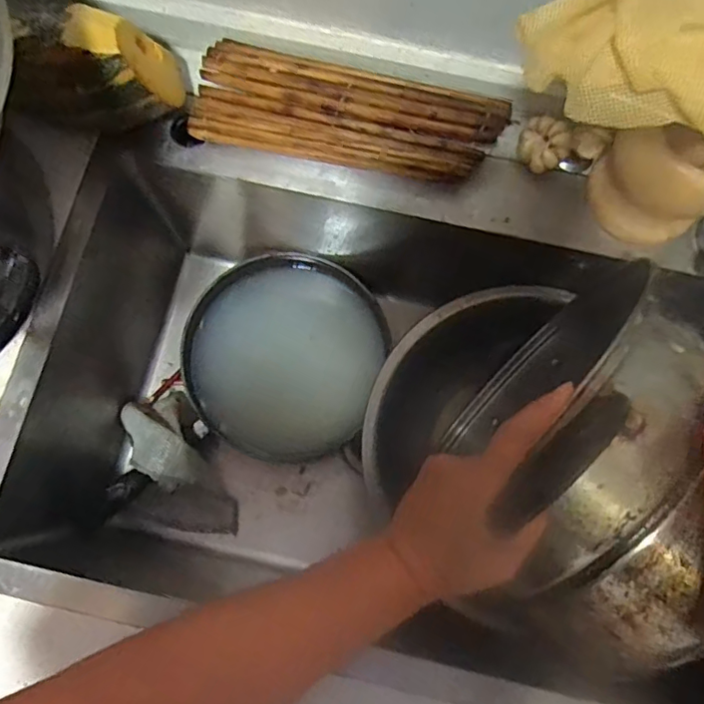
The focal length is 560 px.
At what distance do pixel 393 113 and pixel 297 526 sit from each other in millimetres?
439

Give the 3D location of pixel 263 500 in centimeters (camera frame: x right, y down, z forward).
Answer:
(-9.9, 16.6, 62.7)

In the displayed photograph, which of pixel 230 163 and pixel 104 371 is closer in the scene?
pixel 230 163

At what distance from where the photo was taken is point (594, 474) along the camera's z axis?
32.6 cm

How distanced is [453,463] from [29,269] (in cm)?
29.6

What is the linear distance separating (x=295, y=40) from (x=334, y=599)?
0.451 m

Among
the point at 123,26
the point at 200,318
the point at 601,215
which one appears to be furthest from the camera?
the point at 200,318

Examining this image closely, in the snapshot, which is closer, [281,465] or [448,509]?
[448,509]

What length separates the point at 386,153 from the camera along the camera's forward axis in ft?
1.614

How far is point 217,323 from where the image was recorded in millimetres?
622

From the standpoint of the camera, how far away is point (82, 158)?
50.4 centimetres

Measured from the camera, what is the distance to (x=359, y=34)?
47.6 centimetres

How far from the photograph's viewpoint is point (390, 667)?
1.380 feet

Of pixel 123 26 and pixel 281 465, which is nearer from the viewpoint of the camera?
pixel 123 26

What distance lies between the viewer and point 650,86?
0.932ft

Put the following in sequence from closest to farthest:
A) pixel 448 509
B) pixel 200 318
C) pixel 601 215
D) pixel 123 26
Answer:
pixel 448 509
pixel 123 26
pixel 601 215
pixel 200 318

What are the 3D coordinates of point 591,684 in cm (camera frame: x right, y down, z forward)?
(17.8, 24.7, 41.4)

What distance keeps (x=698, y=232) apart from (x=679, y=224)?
0.029m

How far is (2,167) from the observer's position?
0.462 metres

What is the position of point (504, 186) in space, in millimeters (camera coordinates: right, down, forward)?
(136, -147, 498)

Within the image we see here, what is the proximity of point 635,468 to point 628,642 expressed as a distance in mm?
113

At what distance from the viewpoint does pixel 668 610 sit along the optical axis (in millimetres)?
328

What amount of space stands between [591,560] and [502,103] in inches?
14.71
